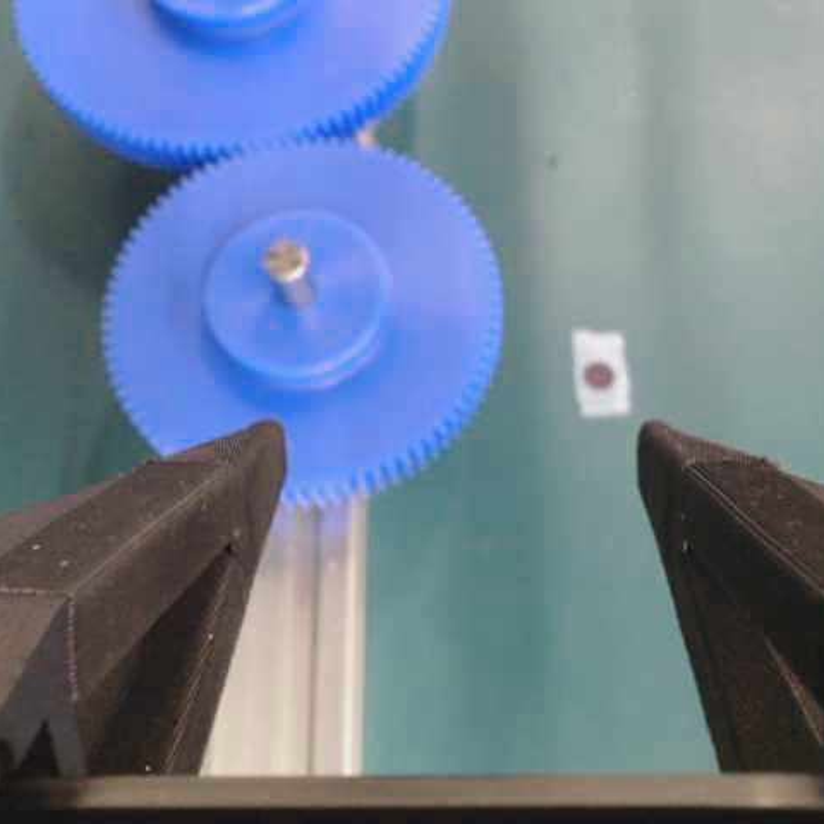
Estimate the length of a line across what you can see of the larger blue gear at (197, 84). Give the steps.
True size ~ 12.7 cm
Opposite edges: (43, 84), (414, 84)
Apparent size = 414 - 43 = 371 px
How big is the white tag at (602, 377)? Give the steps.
True size ~ 3.1 cm
Opposite edges: (602, 333), (602, 416)
Apparent size = 416 - 333 = 83 px
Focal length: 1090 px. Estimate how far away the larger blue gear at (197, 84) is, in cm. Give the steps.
Distance = focal length * true size / apparent size = 1090 * 12.7 / 371 = 37.3 cm
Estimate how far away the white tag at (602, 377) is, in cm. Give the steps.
Distance = focal length * true size / apparent size = 1090 * 3.1 / 83 = 40.7 cm
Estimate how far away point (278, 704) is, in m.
0.34
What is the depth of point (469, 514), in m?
0.37
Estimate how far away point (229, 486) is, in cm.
13.5
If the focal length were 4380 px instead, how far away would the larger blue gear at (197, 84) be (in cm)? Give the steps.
Distance = focal length * true size / apparent size = 4380 * 12.7 / 371 = 149.9 cm
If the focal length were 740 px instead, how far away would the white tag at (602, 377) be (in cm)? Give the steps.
Distance = focal length * true size / apparent size = 740 * 3.1 / 83 = 27.6 cm
